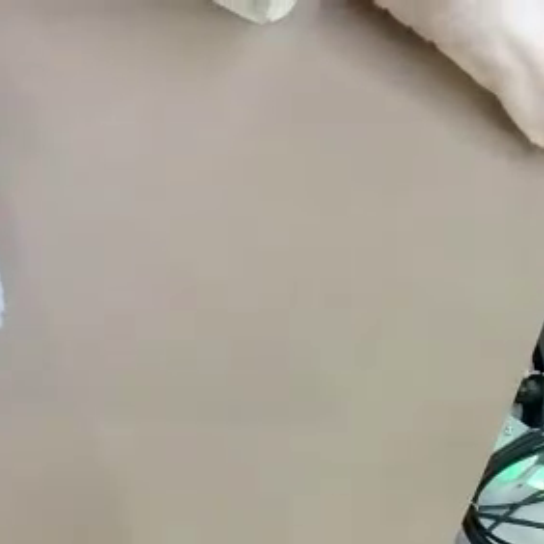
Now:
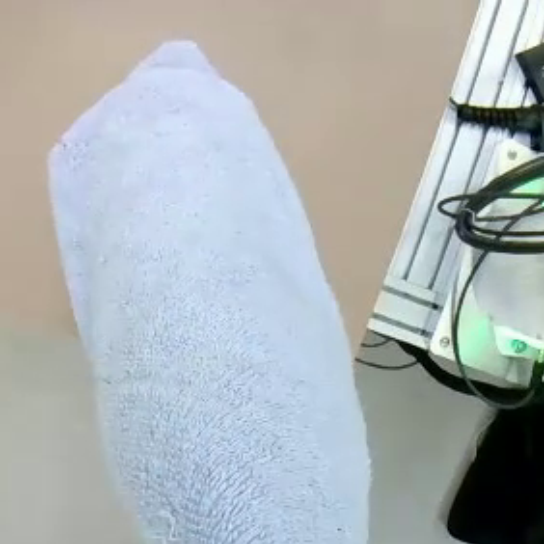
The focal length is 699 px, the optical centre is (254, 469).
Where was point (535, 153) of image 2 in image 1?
[527, 428]
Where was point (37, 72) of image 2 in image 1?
[52, 340]
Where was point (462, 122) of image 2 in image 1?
hidden
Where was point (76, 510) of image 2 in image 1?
out of view
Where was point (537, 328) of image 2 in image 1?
out of view
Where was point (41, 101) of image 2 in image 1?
[53, 384]
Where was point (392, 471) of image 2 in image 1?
out of view
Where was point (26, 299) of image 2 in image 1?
out of view
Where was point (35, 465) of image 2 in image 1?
out of view
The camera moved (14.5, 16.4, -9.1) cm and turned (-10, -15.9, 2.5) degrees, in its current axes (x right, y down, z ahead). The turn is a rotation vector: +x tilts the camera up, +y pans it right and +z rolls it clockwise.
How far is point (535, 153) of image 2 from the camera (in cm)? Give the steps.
Same point in image 1: (527, 428)
Lens distortion: too large to triangulate
Estimated depth ~ 63.3 cm
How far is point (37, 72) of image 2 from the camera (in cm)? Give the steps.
Same point in image 1: (52, 340)
Lens distortion: too large to triangulate
Estimated depth ~ 43.2 cm
